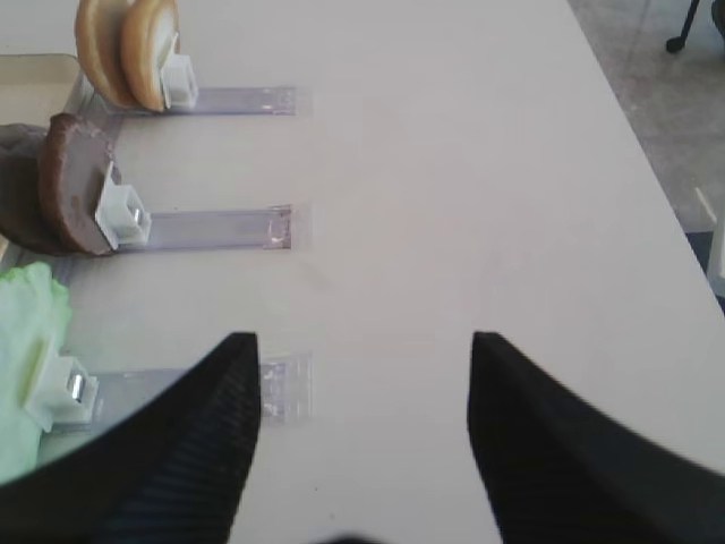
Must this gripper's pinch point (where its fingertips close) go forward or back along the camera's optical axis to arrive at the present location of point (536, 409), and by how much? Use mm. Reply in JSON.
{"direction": "back", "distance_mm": 38}

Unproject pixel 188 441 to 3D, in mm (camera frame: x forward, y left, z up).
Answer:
(77, 25, -26)

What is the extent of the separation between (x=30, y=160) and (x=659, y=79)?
2.18 metres

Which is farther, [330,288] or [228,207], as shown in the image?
[228,207]

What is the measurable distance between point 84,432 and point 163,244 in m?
0.14

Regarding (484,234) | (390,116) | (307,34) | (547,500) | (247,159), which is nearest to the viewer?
(547,500)

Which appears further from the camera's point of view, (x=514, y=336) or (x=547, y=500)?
(x=514, y=336)

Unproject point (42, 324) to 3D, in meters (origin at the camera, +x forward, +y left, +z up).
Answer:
(0.298, 0.173, -0.037)

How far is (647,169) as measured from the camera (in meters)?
0.46

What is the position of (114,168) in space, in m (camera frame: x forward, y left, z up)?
(0.391, 0.176, 0.061)

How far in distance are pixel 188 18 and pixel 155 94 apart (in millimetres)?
175

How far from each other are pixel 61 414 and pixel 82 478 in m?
0.29

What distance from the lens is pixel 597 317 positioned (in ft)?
1.22

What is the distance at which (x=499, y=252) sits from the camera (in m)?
0.40

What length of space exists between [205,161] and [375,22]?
0.26m

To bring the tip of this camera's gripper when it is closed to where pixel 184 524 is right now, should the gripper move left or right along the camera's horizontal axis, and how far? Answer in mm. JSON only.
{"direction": "left", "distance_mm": 24}

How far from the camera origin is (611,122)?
1.615ft

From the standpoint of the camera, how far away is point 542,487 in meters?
0.08

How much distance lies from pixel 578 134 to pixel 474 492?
320 mm

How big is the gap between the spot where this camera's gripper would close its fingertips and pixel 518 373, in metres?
0.04

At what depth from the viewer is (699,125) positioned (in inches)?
73.77

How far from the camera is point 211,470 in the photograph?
88 millimetres

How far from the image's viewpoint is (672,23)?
225.7 cm

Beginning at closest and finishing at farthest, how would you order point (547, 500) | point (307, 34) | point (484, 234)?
1. point (547, 500)
2. point (484, 234)
3. point (307, 34)

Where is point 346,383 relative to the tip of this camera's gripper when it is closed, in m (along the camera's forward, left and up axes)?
(0.216, 0.012, -0.054)

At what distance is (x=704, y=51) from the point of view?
2.14m

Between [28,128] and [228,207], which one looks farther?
[228,207]
